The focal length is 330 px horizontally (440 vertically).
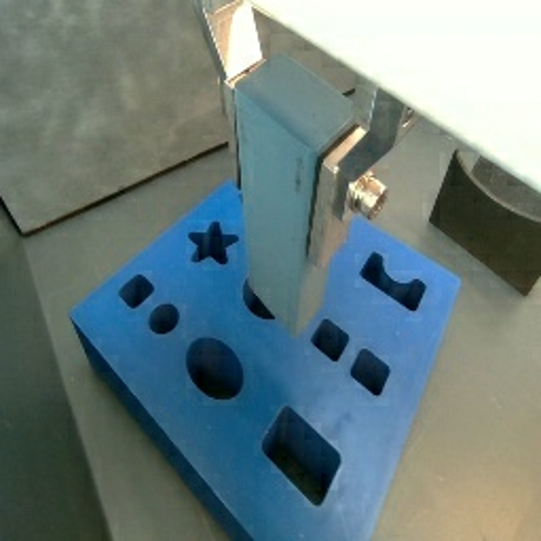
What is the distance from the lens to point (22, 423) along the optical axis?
19.7cm

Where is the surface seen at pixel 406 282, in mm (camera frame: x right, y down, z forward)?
(122, 6, 282)

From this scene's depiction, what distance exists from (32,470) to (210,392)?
0.122 meters

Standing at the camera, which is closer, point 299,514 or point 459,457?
point 299,514

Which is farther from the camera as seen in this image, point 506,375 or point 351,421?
point 506,375

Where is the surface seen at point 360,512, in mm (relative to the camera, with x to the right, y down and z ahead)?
(53, 100, 182)

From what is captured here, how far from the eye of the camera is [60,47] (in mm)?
377

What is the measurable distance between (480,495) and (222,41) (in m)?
0.280

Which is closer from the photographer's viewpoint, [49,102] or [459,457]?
[459,457]

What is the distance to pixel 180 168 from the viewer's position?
0.451m

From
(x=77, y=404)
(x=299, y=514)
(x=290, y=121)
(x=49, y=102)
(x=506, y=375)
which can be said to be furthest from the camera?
(x=49, y=102)

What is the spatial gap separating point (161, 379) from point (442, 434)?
0.722ft

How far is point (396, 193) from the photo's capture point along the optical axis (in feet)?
1.460

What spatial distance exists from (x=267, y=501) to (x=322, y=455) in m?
0.048

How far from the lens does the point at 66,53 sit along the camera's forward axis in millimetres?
381

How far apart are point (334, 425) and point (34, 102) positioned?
40.1cm

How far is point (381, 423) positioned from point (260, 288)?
10.3cm

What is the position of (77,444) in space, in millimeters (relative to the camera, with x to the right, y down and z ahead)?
(-136, 94, 238)

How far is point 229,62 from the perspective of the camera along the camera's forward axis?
12.3cm

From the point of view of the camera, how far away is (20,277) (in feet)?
1.001

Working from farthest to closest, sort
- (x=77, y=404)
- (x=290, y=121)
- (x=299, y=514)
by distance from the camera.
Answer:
(x=77, y=404), (x=299, y=514), (x=290, y=121)

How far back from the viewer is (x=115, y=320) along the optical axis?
246 millimetres

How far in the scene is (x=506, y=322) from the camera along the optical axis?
330 millimetres
